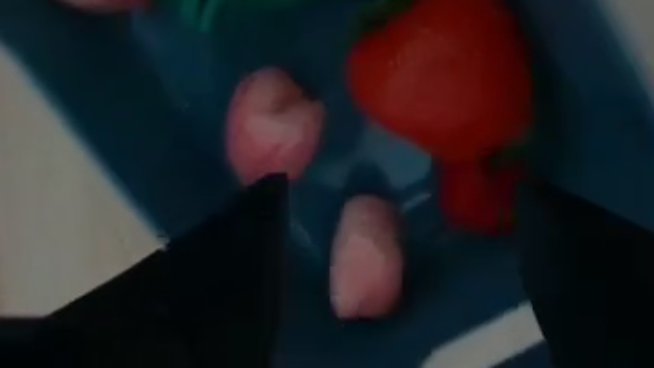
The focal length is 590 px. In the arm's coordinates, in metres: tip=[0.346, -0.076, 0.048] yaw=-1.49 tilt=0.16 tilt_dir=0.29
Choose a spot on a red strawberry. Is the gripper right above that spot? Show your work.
Red strawberry: pixel (444, 66)
Spot straight below the gripper: (392, 138)
Offset right in the picture ≈ 0.010 m
Offset up in the picture ≈ 0.024 m
Picture right, in the arm's axes = (cos(yaw), sin(yaw)) = (cos(-1.49), sin(-1.49)) = (0.081, -0.997)
Picture up, in the arm's axes = (-sin(yaw), cos(yaw)) = (0.997, 0.081)
Move = offset right * picture right + offset up * picture up = 0.010 * (0.081, -0.997) + 0.024 * (0.997, 0.081) = (0.025, -0.008) m
Target = tip + move = (0.346, -0.076) + (0.025, -0.008) = (0.371, -0.084) m
Length of the move = sqrt(0.025^2 + (-0.008)^2) = 0.026 m
Lined up (within 0.02 m)? 0.026 >= 0.02, so no
